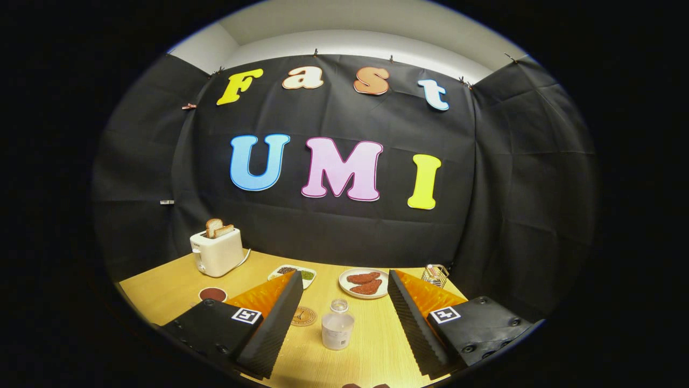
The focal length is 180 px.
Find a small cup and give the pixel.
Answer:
[213,294]

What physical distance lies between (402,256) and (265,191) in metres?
0.76

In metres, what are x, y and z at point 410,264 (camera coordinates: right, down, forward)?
(0.315, 0.367, 0.806)

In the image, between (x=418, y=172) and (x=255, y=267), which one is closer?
(x=255, y=267)

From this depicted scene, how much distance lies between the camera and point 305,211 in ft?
2.53

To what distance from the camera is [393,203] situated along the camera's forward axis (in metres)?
0.78

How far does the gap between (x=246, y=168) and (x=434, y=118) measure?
3.285 ft

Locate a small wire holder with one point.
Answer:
(435, 275)

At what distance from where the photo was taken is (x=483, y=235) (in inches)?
27.57

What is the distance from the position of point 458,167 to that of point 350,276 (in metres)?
0.79

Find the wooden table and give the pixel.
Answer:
(371, 345)

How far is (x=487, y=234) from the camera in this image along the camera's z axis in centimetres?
67.3

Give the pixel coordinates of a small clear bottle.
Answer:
(337, 326)

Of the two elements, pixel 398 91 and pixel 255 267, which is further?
pixel 398 91

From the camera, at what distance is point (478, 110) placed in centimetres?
70.7

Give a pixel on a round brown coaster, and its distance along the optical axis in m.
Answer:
(304,316), 0.351 m

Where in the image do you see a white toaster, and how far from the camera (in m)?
(217, 251), 0.468 m

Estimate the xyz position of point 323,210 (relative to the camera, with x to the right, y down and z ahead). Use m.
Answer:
(-0.111, 0.047, 0.773)

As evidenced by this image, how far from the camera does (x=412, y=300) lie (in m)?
0.09

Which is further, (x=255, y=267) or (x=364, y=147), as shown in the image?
(x=364, y=147)

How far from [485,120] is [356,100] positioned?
2.482 feet

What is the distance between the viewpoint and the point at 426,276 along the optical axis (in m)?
0.50

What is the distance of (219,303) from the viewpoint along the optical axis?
63 millimetres
